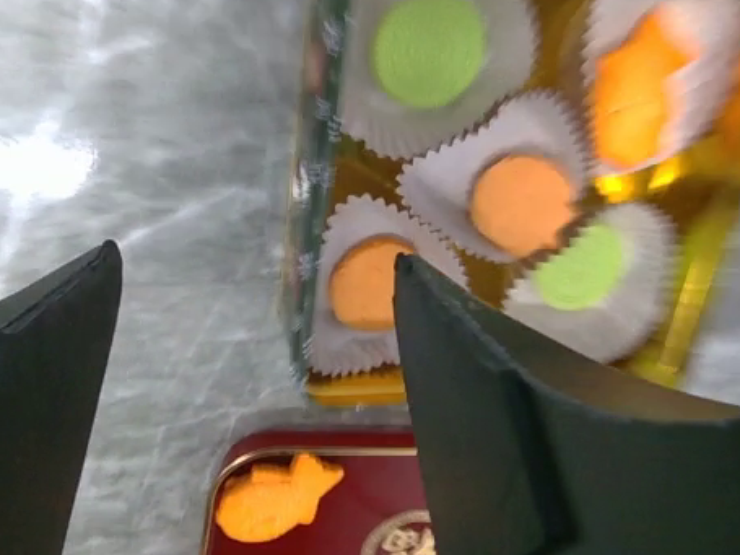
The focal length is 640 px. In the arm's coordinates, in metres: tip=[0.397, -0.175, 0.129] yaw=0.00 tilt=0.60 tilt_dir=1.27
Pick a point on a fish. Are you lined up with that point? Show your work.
Fish: at (274, 500)
Spot straight below the gripper: (213, 146)
Offset right in the image ≈ 0.023 m
Offset up in the image ≈ -0.171 m
Image right, in the arm's axes = (cos(yaw), sin(yaw)) = (cos(0.00), sin(0.00)) = (1.000, 0.000)
Image up, in the arm's axes = (-sin(yaw), cos(yaw)) = (0.000, 1.000)
Move = offset right × image right + offset up × image up = 0.023 × (1.000, 0.000) + (-0.171) × (0.000, 1.000) = (0.023, -0.171) m
Goal = tip + move = (0.397, -0.175) + (0.023, -0.171) = (0.420, -0.346) m
Distance to move = √(0.023² + (-0.171)²) = 0.173 m
Lined up (within 0.02 m)? 0.173 ≥ 0.02, so no
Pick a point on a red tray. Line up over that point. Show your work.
Red tray: at (371, 529)
Spot straight below the gripper: (213, 146)
Offset right in the image ≈ 0.079 m
Offset up in the image ≈ -0.215 m
Image right, in the arm's axes = (cos(yaw), sin(yaw)) = (cos(0.00), sin(0.00)) = (1.000, 0.000)
Image up, in the arm's axes = (-sin(yaw), cos(yaw)) = (0.000, 1.000)
Move = offset right × image right + offset up × image up = 0.079 × (1.000, 0.000) + (-0.215) × (0.000, 1.000) = (0.079, -0.215) m
Goal = tip + move = (0.397, -0.175) + (0.079, -0.215) = (0.476, -0.390) m
Distance to move = √(0.079² + (-0.215)²) = 0.229 m
Already lined up (within 0.02 m)? 0.229 ≥ 0.02, so no
